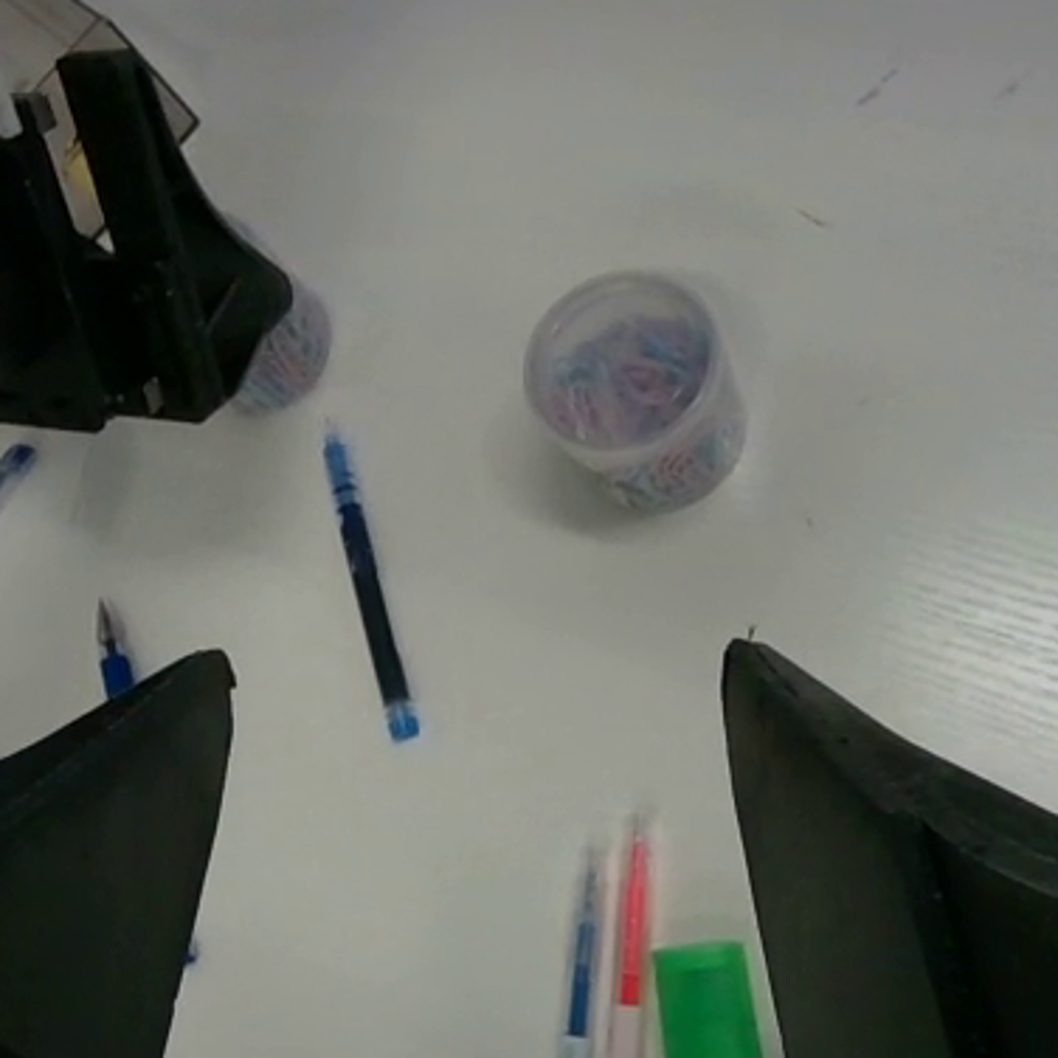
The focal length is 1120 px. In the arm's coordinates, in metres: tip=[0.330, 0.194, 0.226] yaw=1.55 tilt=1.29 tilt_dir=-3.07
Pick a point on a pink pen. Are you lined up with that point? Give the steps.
Pink pen: at (637, 879)
Where the gripper would land, going straight down: (719, 845)
Gap right in the picture ≈ -0.025 m
Gap up in the picture ≈ -0.009 m
Picture right, in the arm's axes = (cos(yaw), sin(yaw)) = (cos(1.55), sin(1.55)) = (0.021, 1.000)
Picture up, in the arm's axes = (-sin(yaw), cos(yaw)) = (-1.000, 0.021)
Move = gap right × picture right + gap up × picture up = -0.025 × (0.021, 1.000) + (-0.009) × (-1.000, 0.021) = (0.008, -0.025) m
Goal = tip + move = (0.330, 0.194) + (0.008, -0.025) = (0.338, 0.169) m
Distance to move = √(0.008² + (-0.025)²) = 0.026 m
Lined up (within 0.02 m)? 0.026 ≥ 0.02, so no
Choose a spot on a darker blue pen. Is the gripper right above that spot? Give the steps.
Darker blue pen: at (386, 662)
Where the gripper would land, going straight down: (719, 845)
Gap right in the picture ≈ -0.104 m
Gap up in the picture ≈ 0.064 m
Picture right, in the arm's axes = (cos(yaw), sin(yaw)) = (cos(1.55), sin(1.55)) = (0.021, 1.000)
Picture up, in the arm's axes = (-sin(yaw), cos(yaw)) = (-1.000, 0.021)
Move = gap right × picture right + gap up × picture up = -0.104 × (0.021, 1.000) + 0.064 × (-1.000, 0.021) = (-0.066, -0.103) m
Goal = tip + move = (0.330, 0.194) + (-0.066, -0.103) = (0.264, 0.091) m
Distance to move = √((-0.066)² + (-0.103)²) = 0.122 m
Lined up (within 0.02 m)? 0.122 ≥ 0.02, so no
